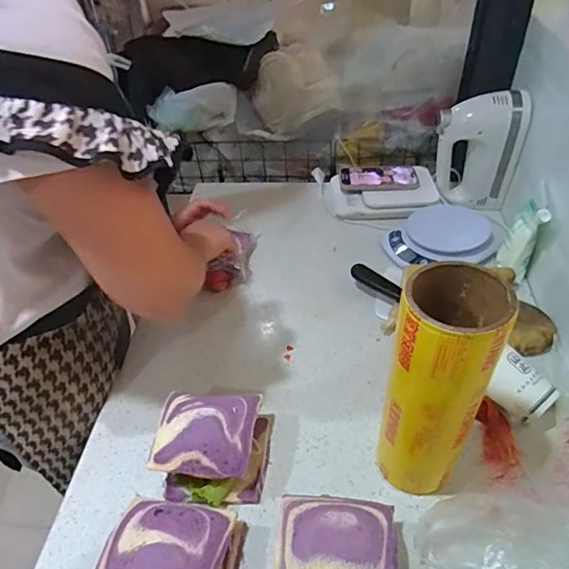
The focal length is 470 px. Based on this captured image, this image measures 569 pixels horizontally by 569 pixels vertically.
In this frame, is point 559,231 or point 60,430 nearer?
point 60,430

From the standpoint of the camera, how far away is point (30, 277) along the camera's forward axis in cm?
49.7

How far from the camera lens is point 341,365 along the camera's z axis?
0.656 m

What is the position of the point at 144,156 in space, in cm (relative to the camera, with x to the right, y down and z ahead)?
(-11.3, -10.2, 39.9)

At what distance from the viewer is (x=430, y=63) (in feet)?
3.315

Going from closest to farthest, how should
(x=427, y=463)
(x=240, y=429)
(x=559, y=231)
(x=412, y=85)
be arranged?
(x=427, y=463)
(x=240, y=429)
(x=559, y=231)
(x=412, y=85)

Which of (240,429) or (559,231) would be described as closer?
(240,429)

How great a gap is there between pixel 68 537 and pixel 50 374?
0.189m

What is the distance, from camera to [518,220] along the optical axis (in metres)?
0.727

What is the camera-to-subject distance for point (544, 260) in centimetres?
71.8

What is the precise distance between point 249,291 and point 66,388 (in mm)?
314

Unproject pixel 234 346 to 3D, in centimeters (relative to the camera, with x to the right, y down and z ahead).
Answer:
(-7.3, 9.3, 69.3)

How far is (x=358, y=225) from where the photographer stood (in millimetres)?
889

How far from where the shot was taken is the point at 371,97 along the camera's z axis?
1054 millimetres

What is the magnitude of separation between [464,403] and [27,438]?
0.538 m

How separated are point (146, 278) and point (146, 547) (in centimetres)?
25.8

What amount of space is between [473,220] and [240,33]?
0.691 meters

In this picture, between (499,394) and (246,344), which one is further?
(246,344)

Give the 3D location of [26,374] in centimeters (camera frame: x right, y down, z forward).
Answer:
(-30.4, 10.7, 55.4)

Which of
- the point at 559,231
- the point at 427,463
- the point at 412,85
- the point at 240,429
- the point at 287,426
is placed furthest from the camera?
the point at 412,85

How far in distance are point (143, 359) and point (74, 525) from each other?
243 millimetres

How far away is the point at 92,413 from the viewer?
0.611m

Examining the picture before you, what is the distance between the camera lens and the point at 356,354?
67.0 cm
